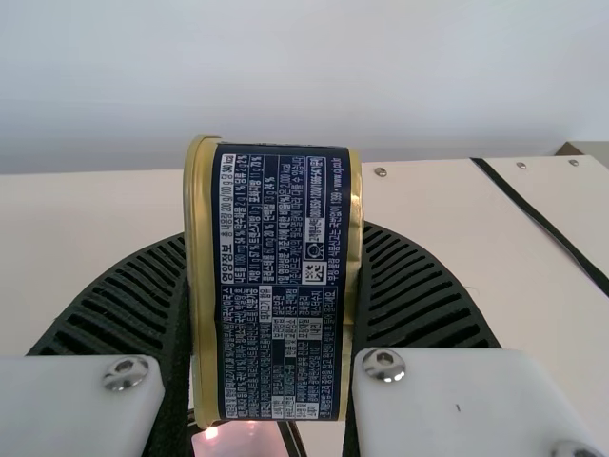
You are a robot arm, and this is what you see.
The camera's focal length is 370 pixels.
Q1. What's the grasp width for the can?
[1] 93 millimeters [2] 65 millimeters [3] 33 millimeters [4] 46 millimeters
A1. [4]

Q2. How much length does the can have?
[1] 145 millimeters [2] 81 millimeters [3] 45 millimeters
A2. [2]

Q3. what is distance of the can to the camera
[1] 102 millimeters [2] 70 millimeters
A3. [1]

